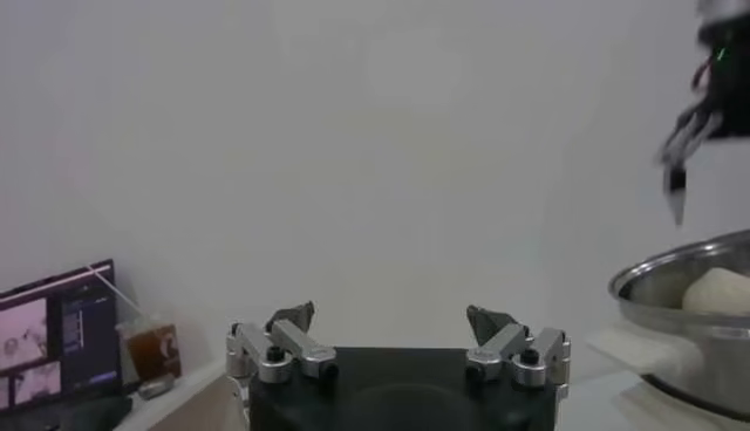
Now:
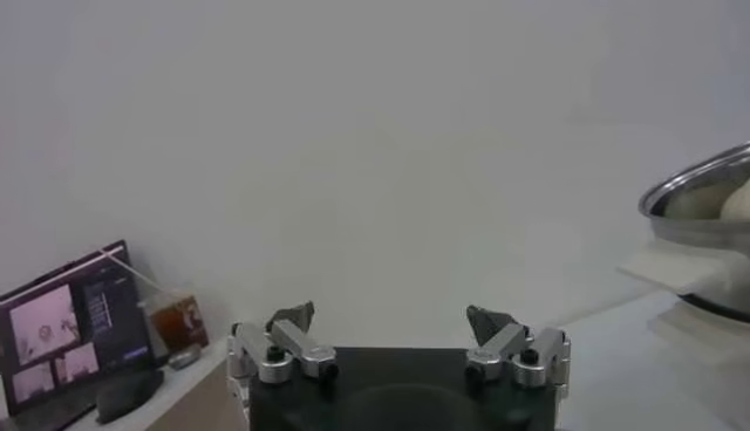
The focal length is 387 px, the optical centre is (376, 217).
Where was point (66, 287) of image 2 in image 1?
[43, 301]
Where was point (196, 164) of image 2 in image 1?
[198, 195]
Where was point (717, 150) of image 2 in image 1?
[683, 241]
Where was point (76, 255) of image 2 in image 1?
[59, 270]
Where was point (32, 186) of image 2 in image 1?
[30, 196]
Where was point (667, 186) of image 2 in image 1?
[634, 271]
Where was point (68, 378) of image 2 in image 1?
[26, 397]
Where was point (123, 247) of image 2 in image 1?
[110, 266]
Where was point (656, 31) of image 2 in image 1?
[633, 129]
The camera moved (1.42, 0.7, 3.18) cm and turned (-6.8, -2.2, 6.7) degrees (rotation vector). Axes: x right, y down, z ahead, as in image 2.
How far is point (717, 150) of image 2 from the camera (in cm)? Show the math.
Match in image 1: (683, 241)
Lens distortion: small
Without the rotation = (683, 241) rotated by (6.8, 2.2, -6.7) degrees = (708, 157)
Parallax in x = 708 - 717 = -9 px, too small to triangulate
Estimated depth ≈ 59.6 cm
